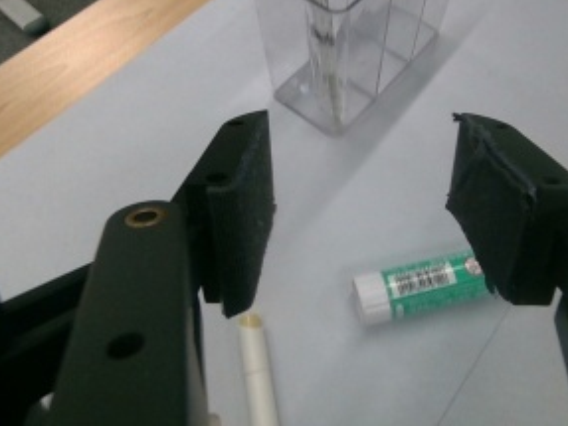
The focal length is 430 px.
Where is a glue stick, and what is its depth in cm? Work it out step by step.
Pixel: (422, 284)
Edge pixels: (414, 263), (425, 312)
Size in the image = √((425 - 414)² + (312 - 263)²) = 50 px
Real size ≈ 2.4 cm
Distance from the camera = focal length × real size / size in the image = 430 × 2.4 / 50 = 20.6 cm
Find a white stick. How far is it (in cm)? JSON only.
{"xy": [256, 367], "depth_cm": 20.6}
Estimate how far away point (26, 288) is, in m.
0.235
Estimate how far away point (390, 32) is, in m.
0.245
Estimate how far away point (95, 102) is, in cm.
29.5
